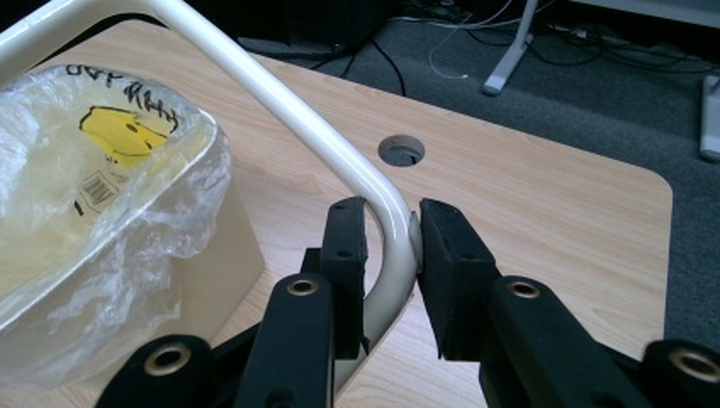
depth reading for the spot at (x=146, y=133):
24.3 cm.
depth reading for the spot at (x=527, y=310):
6.3 cm.
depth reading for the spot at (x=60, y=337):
15.8 cm.
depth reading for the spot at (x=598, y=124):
133.0 cm.
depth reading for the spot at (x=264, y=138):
41.5 cm.
